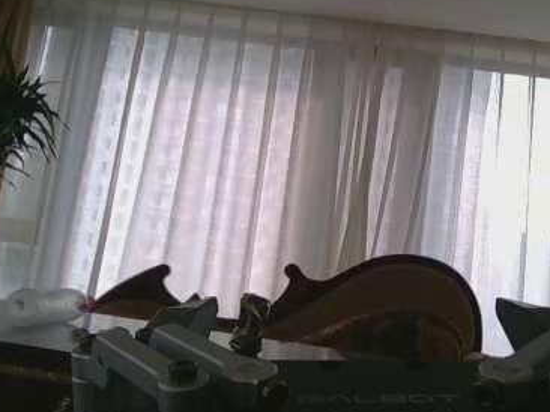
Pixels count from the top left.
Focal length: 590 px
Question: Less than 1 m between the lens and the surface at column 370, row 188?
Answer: No.

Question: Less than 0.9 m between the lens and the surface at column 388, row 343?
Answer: No.

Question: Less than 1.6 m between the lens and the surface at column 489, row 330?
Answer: No.

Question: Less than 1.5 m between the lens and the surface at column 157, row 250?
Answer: No.

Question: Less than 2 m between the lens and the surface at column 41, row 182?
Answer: No.

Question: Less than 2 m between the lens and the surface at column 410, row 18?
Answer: No.

